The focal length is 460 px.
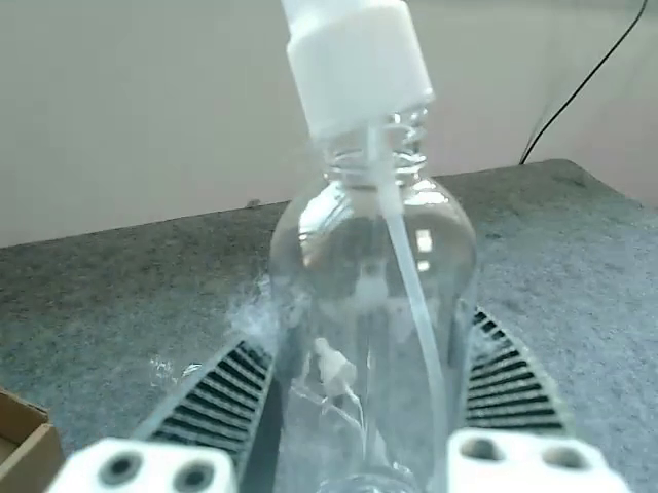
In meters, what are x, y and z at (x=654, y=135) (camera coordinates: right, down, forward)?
(0.525, -0.178, 0.748)

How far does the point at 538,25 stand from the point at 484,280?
30.3 cm

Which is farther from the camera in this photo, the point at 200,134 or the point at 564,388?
the point at 200,134

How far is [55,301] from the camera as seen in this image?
1.149 ft

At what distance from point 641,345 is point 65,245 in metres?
0.490

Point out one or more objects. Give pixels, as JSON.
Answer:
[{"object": "round bottle", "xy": [370, 298]}]

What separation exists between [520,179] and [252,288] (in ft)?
1.377

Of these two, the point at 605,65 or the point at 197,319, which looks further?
the point at 605,65

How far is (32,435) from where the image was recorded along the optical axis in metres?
0.220

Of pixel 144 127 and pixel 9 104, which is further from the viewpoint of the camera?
pixel 144 127

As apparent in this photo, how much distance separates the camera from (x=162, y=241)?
42.4 centimetres

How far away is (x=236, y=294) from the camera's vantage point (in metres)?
0.378

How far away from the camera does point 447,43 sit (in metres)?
0.476

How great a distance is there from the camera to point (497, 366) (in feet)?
0.315

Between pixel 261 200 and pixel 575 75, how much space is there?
43.2 centimetres

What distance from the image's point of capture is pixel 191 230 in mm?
441

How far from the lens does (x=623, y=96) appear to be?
2.150 feet

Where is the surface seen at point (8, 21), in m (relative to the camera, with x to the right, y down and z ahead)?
(-0.210, -0.148, 0.302)
